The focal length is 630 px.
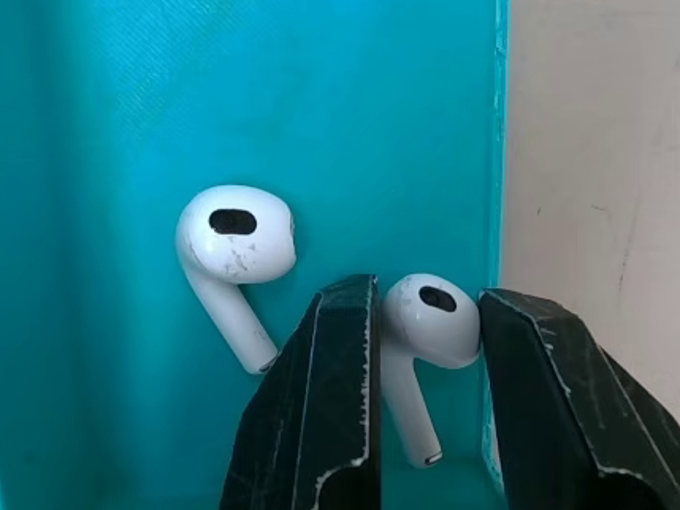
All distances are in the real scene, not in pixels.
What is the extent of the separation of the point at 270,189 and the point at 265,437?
0.046 metres

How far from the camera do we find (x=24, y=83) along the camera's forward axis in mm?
89

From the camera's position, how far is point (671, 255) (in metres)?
0.117

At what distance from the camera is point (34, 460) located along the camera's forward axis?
86 mm

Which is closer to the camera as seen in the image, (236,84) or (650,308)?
(236,84)

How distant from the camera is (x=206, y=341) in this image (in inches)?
4.11

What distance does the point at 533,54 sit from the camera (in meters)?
0.103

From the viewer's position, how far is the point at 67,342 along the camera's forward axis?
97 mm

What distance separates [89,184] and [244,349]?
0.113 ft

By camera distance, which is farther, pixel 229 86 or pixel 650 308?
pixel 650 308

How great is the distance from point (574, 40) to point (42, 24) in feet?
0.271

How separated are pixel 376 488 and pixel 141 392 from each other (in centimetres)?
5.7

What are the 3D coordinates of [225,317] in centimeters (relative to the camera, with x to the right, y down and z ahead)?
(-1.8, 1.0, 10.0)

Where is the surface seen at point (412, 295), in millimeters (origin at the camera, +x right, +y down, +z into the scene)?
(11, 6, 96)

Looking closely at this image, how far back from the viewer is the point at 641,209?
0.114m

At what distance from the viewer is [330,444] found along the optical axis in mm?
61

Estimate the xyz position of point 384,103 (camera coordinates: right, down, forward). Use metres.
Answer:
(0.007, -0.024, 0.101)

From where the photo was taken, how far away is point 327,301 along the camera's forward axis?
0.292ft

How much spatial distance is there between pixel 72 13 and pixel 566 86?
0.078 metres

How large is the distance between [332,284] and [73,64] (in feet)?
0.164

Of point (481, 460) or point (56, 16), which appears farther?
point (481, 460)
